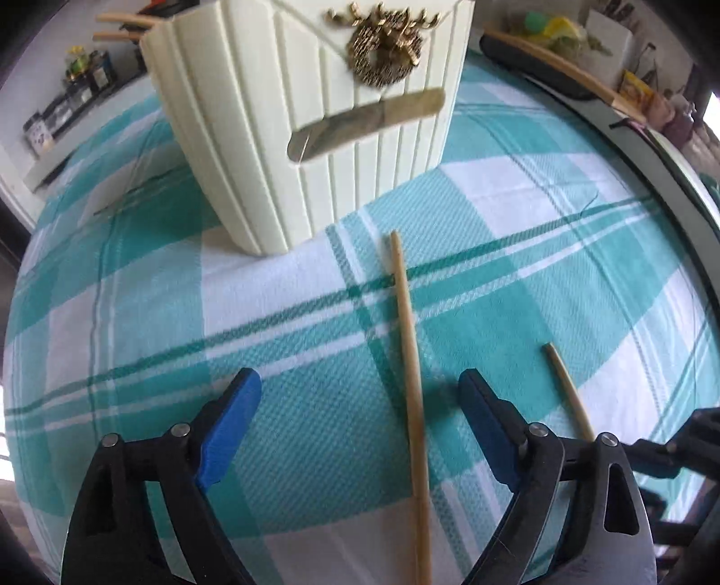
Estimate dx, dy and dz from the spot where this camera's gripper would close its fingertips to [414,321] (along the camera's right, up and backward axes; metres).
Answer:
(0.026, 0.024, 0.003)

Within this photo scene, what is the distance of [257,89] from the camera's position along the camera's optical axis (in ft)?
0.216

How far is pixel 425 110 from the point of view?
4.81 inches

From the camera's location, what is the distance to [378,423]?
10.7cm

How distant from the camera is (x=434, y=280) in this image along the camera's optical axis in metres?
0.137

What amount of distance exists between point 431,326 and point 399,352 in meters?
0.020

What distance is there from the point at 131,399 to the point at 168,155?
22.9cm

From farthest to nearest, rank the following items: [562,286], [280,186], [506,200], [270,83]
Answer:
[506,200] > [562,286] > [280,186] > [270,83]

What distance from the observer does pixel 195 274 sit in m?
0.140

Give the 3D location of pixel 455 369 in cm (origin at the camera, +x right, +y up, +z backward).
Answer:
(4.4, -3.2, -11.7)

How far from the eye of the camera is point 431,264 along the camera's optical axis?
0.142 meters

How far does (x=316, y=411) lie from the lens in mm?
110

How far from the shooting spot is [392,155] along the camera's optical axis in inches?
5.39

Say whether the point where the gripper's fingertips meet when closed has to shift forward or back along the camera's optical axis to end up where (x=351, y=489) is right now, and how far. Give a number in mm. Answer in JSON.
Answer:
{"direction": "back", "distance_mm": 36}

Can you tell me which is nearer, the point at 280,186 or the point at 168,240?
the point at 280,186

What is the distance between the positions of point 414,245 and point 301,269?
0.203 ft

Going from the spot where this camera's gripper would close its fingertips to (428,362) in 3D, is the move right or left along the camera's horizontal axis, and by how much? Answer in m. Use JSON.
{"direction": "right", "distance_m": 0.032}

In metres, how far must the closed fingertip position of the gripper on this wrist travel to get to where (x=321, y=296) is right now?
0.040

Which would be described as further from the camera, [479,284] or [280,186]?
[479,284]

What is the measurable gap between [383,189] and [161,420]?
6.99 inches

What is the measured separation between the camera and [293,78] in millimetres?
70

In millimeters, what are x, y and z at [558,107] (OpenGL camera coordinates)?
(329, 314, -282)

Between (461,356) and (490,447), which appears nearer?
(490,447)

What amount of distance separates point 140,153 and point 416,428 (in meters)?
0.371

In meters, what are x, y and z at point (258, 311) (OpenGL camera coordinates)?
(-0.049, -0.006, -0.130)

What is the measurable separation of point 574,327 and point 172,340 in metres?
0.223

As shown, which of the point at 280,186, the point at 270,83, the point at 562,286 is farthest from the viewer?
the point at 562,286
